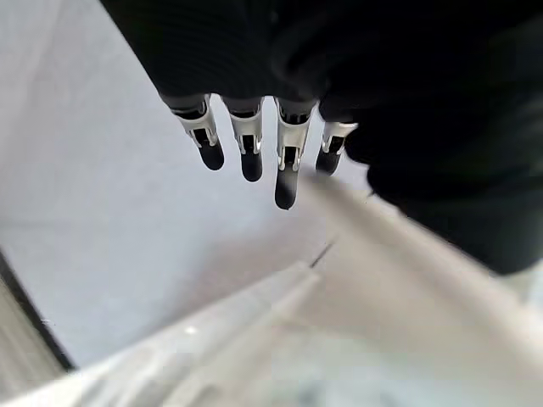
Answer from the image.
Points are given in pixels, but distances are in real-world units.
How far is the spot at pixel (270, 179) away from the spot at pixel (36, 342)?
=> 83.6 centimeters.
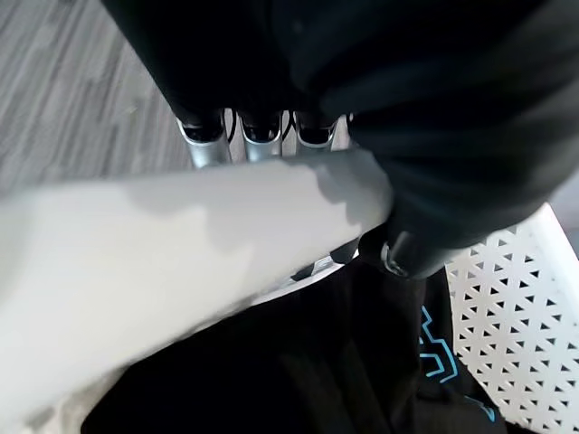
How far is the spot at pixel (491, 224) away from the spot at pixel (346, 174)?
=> 3.7 centimeters.
